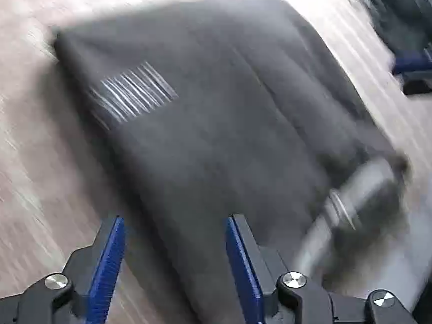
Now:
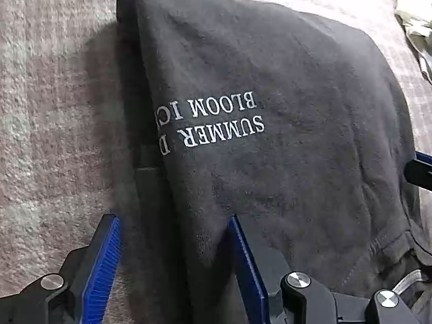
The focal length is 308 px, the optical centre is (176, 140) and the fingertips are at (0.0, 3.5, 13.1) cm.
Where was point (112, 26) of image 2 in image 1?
[55, 63]
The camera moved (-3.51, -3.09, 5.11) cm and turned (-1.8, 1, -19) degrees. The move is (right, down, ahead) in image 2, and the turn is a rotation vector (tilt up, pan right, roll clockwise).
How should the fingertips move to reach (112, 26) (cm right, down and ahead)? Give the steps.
Same point in image 1: (55, 63)
Lens distortion: too large to triangulate
Depth by eye ≈ 15.7 cm
Right of the camera ≈ -3.5 cm
Down from the camera ≈ -6.2 cm
Offset = (right, down, depth) - fingertips = (-3.5, -6.2, 15.7) - (0.0, 3.5, 13.1) = (-3.5, -9.7, 2.6) cm
Between the fingers? no
